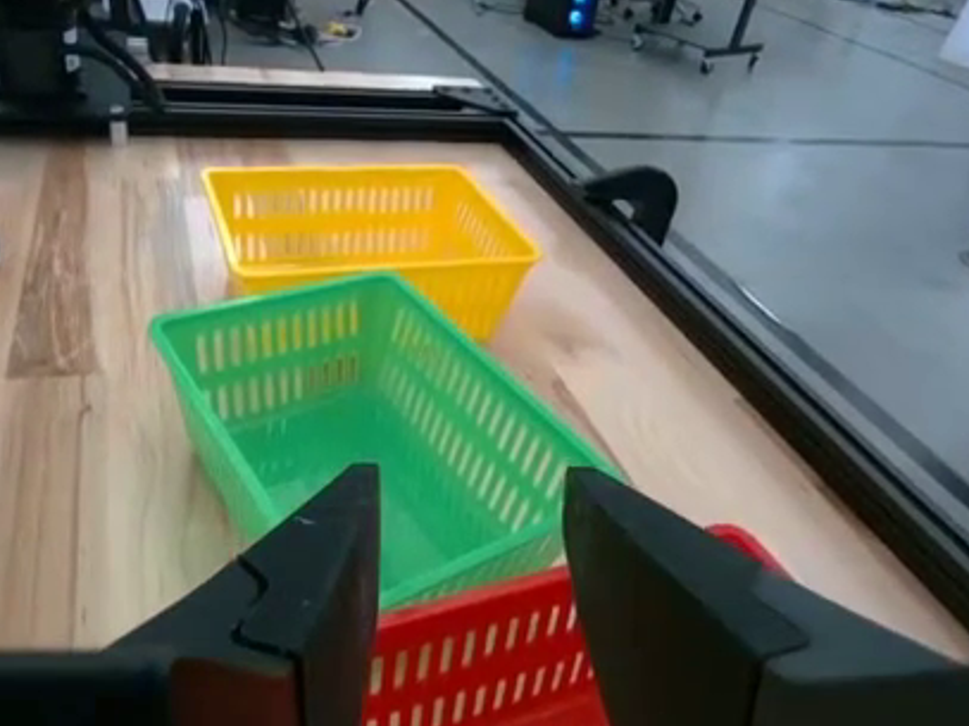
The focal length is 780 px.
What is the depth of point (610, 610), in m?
0.088
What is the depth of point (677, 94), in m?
3.962
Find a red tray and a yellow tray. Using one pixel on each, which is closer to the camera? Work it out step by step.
Red tray: pixel (482, 708), depth ~ 23.4 cm
Yellow tray: pixel (317, 222), depth ~ 44.3 cm
Compare the depths: 23.4 < 44.3
Closer: red tray
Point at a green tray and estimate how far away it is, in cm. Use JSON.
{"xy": [334, 377], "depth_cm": 35.6}
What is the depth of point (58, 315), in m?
0.386
